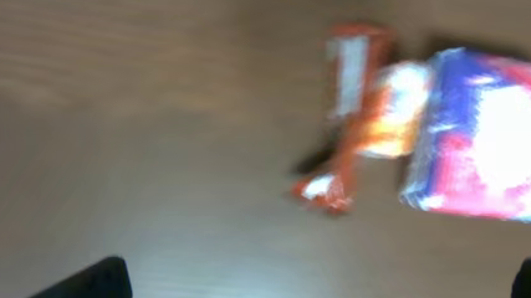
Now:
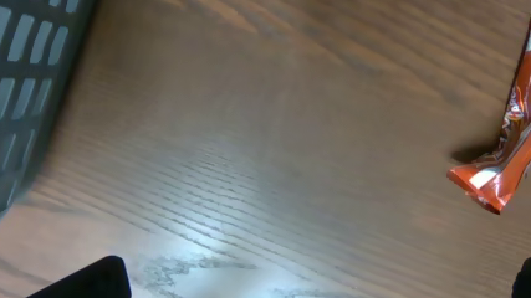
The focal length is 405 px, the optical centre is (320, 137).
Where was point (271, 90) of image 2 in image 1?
[98, 154]
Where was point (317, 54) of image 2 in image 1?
[137, 108]
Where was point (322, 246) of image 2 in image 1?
[191, 294]
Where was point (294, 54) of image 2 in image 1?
[113, 114]
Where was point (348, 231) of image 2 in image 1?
[214, 272]
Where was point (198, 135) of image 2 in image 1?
[32, 218]
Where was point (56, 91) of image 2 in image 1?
out of view
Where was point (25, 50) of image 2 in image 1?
out of view
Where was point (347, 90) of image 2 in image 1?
[175, 135]
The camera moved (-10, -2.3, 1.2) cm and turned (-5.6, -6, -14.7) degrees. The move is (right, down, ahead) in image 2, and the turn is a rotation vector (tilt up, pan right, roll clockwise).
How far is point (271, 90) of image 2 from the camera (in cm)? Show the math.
Same point in image 1: (98, 154)
Lens distortion: small
Corrected for the turn = (98, 154) rotated by (5.6, 6, 14.7) degrees = (156, 66)
Parallax in x = 156 − 271 = -115 px
Pixels from centre = 156 − 320 = -164 px
Depth = (focal length × move right − pixels from centre × move ahead) / parallax = (405 × (-10) − (-164) × 1.2) / (-115) = (-4050 − (-196.8)) / (-115) = -3853.2 / (-115) = 33.5 cm
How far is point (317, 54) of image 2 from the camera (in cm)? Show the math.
Same point in image 1: (137, 108)
Lens distortion: small
Corrected for the turn = (137, 108) rotated by (5.6, 6, 14.7) degrees = (201, 31)
Parallax in x = 201 − 317 = -116 px
Pixels from centre = 201 − 320 = -119 px
Depth = (focal length × move right − pixels from centre × move ahead) / parallax = (405 × (-10) − (-119) × 1.2) / (-116) = (-4050 − (-142.8)) / (-116) = -3907.2 / (-116) = 33.7 cm
